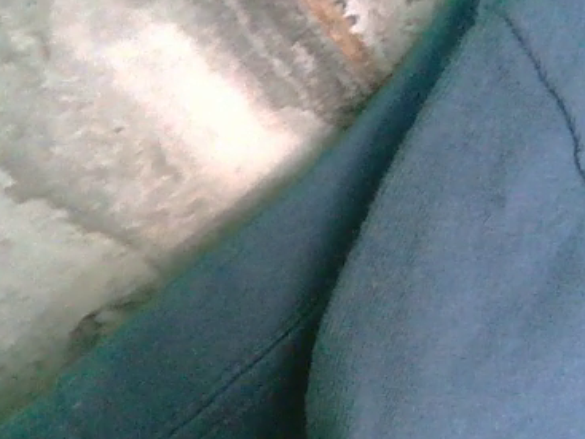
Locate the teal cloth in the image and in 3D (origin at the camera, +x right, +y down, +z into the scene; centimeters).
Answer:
(507,281), at (4.2, 1.2, 11.9)

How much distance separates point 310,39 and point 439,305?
51 millimetres

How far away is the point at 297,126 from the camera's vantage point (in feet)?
0.307

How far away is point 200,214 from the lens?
89mm

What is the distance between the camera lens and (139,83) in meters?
0.081

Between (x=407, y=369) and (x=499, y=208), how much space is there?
3.4 cm

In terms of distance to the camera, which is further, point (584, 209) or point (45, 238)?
point (584, 209)

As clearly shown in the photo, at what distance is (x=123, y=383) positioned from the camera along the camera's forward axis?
0.087 meters

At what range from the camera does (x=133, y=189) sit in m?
0.084

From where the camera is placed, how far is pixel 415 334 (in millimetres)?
109

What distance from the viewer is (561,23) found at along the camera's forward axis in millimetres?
112

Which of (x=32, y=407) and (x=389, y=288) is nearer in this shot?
(x=32, y=407)

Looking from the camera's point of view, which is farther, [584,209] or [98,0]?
[584,209]

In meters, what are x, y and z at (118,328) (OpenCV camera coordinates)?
(-0.024, 0.015, 0.086)

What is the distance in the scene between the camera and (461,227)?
0.110 metres

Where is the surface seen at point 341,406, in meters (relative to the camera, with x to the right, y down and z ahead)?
(0.008, 0.031, 0.102)

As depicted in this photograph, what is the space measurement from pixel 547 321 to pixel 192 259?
78 millimetres

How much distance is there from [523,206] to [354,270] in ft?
0.130
